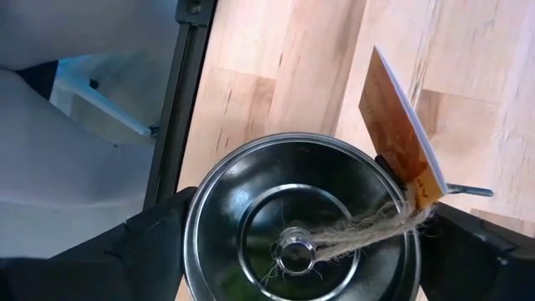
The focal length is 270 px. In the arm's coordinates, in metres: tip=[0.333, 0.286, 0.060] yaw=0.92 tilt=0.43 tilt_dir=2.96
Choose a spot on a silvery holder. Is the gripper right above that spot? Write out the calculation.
Silvery holder: pixel (303, 232)
Where the gripper would land: (298, 196)
Offset right in the image ~ 0.004 m
Offset up in the image ~ -0.008 m
Image right, in the arm's axes = (cos(yaw), sin(yaw)) = (cos(0.92), sin(0.92)) = (0.606, 0.796)
Image up, in the arm's axes = (-sin(yaw), cos(yaw)) = (-0.796, 0.606)
Move = offset right * image right + offset up * image up = 0.004 * (0.606, 0.796) + (-0.008) * (-0.796, 0.606) = (0.009, -0.002) m
Goal = tip + move = (0.333, 0.286) + (0.009, -0.002) = (0.342, 0.284) m
Distance to move = sqrt(0.009**2 + (-0.002)**2) = 0.009 m
Lined up (within 0.02 m)? 0.009 < 0.02, so yes
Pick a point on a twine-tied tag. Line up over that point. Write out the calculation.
Twine-tied tag: pixel (399, 140)
Where the gripper would land: (298, 196)
Offset right in the image ~ 0.033 m
Offset up in the image ~ 0.021 m
Image right, in the arm's axes = (cos(yaw), sin(yaw)) = (cos(0.92), sin(0.92)) = (0.606, 0.796)
Image up, in the arm's axes = (-sin(yaw), cos(yaw)) = (-0.796, 0.606)
Move = offset right * image right + offset up * image up = 0.033 * (0.606, 0.796) + 0.021 * (-0.796, 0.606) = (0.003, 0.039) m
Goal = tip + move = (0.333, 0.286) + (0.003, 0.039) = (0.336, 0.325) m
Distance to move = sqrt(0.003**2 + 0.039**2) = 0.039 m
Lined up before moving (within 0.02 m)? 0.039 >= 0.02, so no
